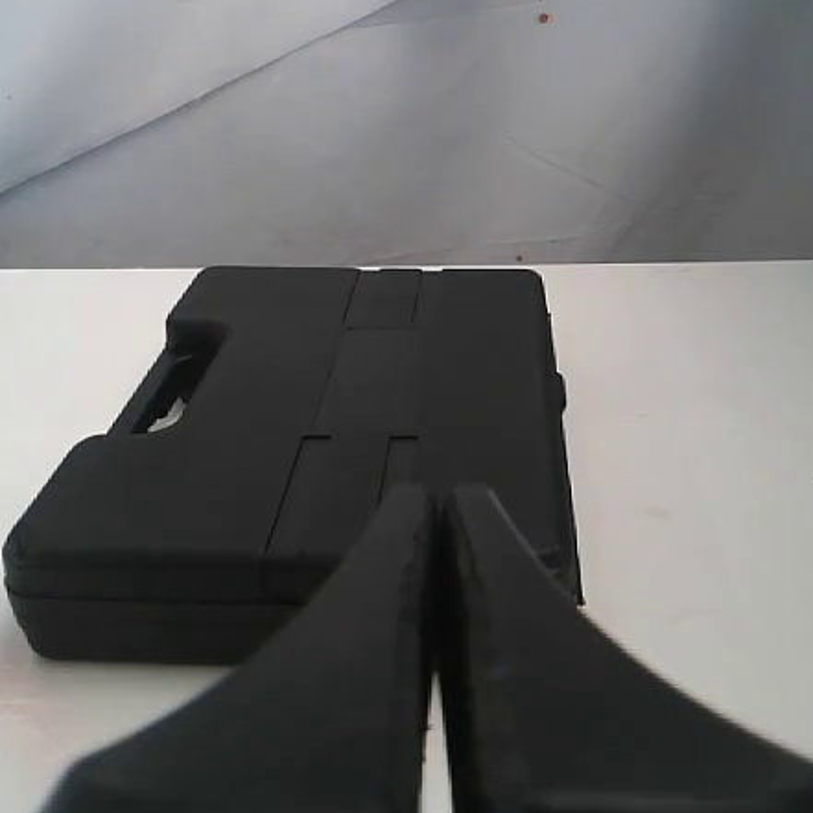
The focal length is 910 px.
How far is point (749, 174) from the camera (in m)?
0.966
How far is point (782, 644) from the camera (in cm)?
36.6
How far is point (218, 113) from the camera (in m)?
0.930
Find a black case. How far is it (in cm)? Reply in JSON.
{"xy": [330, 386], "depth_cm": 43.5}
